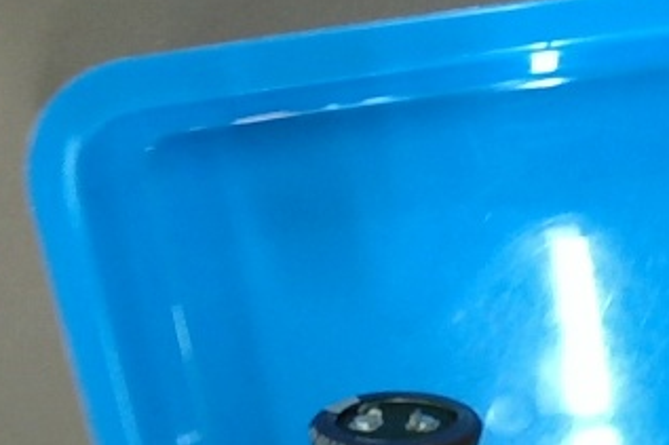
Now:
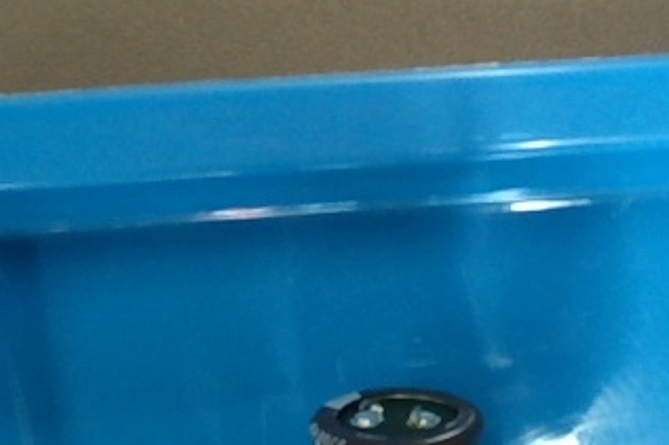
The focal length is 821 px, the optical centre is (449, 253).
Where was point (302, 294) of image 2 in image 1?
[374, 154]
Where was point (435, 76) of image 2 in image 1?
[445, 18]
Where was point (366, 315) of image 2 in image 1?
[413, 164]
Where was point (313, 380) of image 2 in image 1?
[384, 207]
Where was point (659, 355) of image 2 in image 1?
[594, 177]
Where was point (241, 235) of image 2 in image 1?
[341, 120]
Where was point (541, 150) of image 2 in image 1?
[506, 54]
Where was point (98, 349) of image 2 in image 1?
[254, 197]
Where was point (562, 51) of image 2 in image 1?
out of view
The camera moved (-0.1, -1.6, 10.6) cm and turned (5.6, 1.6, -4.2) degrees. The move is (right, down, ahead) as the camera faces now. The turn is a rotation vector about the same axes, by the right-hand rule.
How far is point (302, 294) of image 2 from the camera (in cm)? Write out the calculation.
Match in image 1: (374, 154)
Lens distortion: small
Corrected for the turn = (374, 154) rotated by (-5.6, -1.6, 4.2) degrees = (356, 228)
Shift in y = 228 − 294 = -66 px
Pixels from centre = 228 − 253 = -25 px
Depth = (focal length × move down − pixels from centre × move ahead) / shift = (821 × (-1.6) − (-25) × 10.6) / (-66) = (-1313.6 − (-265)) / (-66) = -1048.6 / (-66) = 15.9 cm
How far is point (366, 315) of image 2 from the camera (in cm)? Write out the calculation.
Match in image 1: (413, 164)
Lens distortion: small
Corrected for the turn = (413, 164) rotated by (-5.6, -1.6, 4.2) degrees = (394, 241)
Shift in y = 241 − 315 = -74 px
Pixels from centre = 241 − 253 = -12 px
Depth = (focal length × move down − pixels from centre × move ahead) / shift = (821 × (-1.6) − (-12) × 10.6) / (-74) = (-1313.6 − (-127.2)) / (-74) = -1186.4 / (-74) = 16.0 cm
